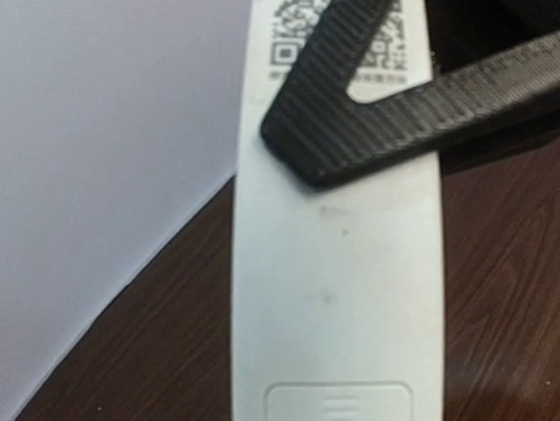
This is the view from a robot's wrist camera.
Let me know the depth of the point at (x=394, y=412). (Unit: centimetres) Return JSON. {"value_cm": 6.4}
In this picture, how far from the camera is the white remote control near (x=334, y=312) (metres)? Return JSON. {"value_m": 0.069}
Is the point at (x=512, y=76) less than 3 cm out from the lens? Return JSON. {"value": false}
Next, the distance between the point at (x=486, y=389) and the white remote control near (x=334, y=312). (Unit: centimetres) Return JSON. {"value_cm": 30.1}
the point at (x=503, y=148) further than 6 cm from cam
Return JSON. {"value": true}
